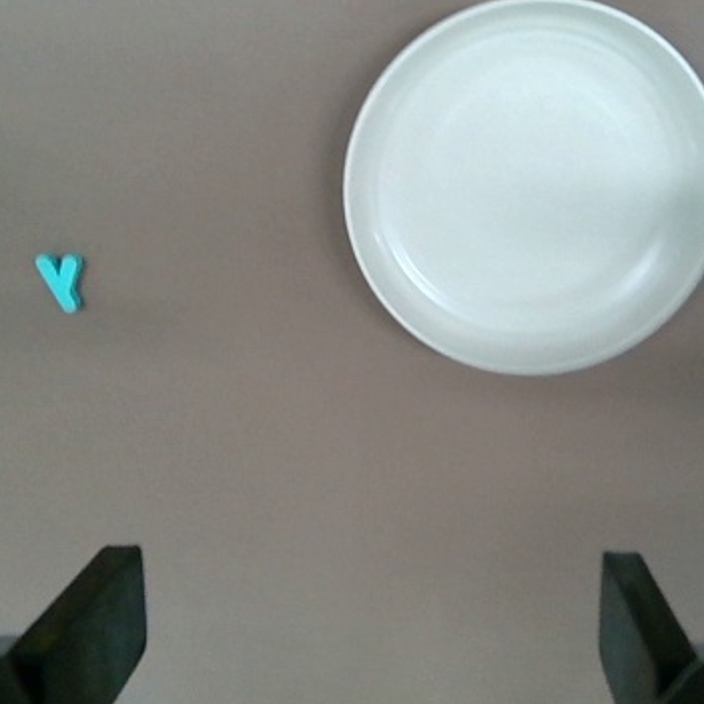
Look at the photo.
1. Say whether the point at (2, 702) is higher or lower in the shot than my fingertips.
lower
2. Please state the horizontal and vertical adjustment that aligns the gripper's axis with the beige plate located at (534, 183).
right 0.069 m / up 0.085 m
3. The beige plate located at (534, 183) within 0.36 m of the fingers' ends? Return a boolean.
true
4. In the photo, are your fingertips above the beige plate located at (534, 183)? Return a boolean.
false
